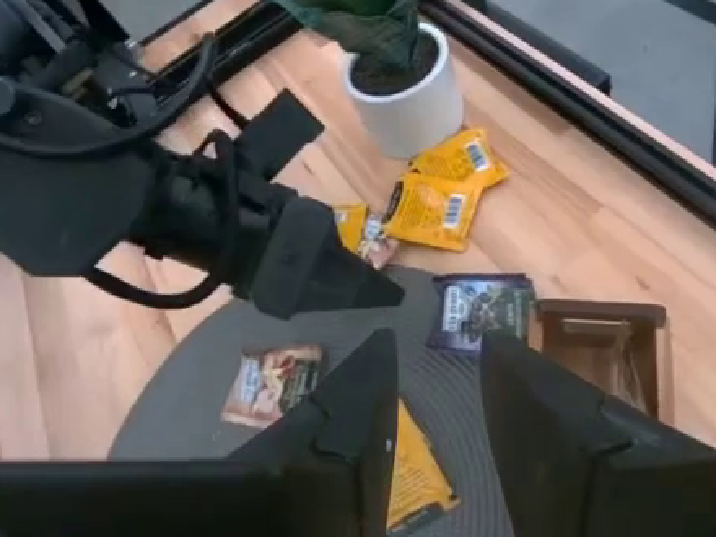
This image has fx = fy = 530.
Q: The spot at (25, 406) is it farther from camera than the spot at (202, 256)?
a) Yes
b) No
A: a
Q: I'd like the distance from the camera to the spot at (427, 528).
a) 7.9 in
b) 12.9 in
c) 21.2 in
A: b
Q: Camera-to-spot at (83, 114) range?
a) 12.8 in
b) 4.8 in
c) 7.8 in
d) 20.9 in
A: c
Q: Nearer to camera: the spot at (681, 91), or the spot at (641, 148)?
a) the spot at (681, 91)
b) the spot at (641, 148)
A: b
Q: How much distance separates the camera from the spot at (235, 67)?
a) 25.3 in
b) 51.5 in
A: a
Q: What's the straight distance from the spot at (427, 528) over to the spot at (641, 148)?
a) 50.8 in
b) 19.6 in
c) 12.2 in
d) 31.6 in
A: c
